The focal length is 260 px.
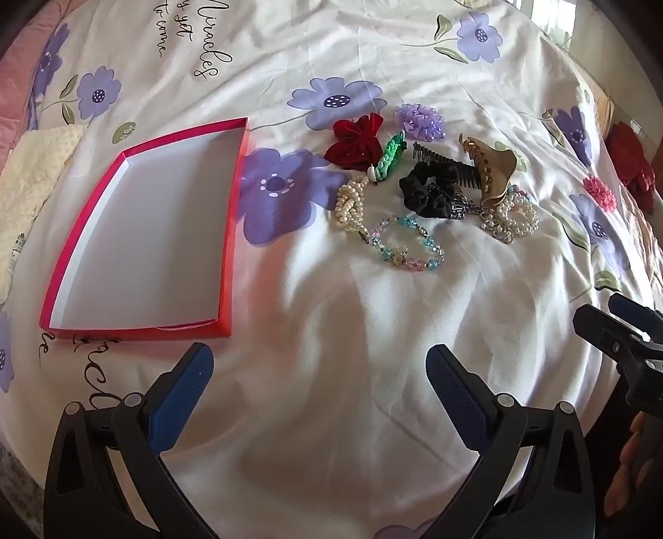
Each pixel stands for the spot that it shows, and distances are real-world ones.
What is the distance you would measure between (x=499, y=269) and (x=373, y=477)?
180 millimetres

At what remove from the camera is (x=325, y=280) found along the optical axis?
0.604ft

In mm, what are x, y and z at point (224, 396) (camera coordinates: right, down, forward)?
(-51, 66, 119)

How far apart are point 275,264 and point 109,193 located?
284mm

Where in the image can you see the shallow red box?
(232, 232)

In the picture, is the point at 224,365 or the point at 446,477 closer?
the point at 446,477

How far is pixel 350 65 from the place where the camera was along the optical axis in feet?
1.24

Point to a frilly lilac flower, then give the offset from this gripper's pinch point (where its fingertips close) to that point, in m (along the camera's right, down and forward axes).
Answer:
(419, 120), offset (0.136, -0.244, 0.158)

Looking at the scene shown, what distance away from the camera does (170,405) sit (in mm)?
67

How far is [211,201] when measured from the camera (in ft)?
0.78

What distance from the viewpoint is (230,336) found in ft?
0.54

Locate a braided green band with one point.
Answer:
(388, 160)

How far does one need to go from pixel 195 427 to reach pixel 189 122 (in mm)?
410

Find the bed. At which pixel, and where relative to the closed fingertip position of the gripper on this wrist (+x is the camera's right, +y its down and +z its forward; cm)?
(332, 324), offset (0.7, -0.4, 2.2)

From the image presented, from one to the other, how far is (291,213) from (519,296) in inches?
8.08

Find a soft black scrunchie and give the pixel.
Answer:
[429,193]

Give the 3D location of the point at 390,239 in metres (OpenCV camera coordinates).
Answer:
(0.061, -0.029, 0.214)

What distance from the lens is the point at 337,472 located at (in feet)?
0.33

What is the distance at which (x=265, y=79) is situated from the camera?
0.35 meters

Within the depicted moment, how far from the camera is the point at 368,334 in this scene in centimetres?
14.2

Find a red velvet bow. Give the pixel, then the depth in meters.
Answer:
(354,141), 0.288 meters

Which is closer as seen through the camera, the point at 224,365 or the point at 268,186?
the point at 224,365

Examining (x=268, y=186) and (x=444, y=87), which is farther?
(x=444, y=87)
